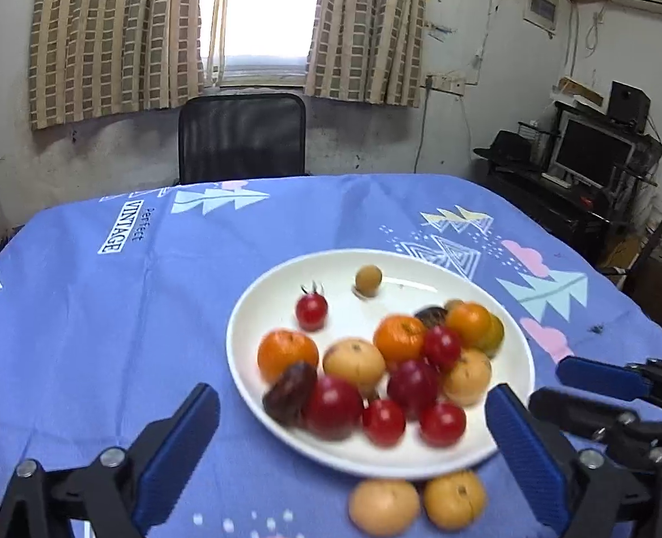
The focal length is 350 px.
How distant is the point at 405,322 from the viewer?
0.265 meters

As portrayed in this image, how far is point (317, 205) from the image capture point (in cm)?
54.6

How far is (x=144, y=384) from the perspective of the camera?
0.792 ft

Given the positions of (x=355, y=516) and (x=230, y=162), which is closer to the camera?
(x=355, y=516)

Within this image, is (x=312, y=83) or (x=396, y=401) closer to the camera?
(x=396, y=401)

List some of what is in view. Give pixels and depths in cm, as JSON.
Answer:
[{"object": "round white ceramic plate", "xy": [513, 345], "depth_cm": 27.9}]

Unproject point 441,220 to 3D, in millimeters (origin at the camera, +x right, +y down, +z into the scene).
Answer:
(175, -79, 530)

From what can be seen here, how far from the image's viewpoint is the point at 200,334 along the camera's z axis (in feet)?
0.976

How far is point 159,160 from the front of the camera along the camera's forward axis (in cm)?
118.3

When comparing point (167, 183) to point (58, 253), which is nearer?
point (58, 253)

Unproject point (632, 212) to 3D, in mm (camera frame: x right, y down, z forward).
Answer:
(1390, -293, 1147)

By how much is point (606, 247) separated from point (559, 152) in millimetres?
635

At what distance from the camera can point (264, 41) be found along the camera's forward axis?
3.608 feet

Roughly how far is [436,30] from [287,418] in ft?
5.289

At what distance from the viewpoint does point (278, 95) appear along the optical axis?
41.32 inches

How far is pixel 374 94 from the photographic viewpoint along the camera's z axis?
1.158 meters

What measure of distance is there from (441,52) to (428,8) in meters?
0.223

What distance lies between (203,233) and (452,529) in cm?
43.4
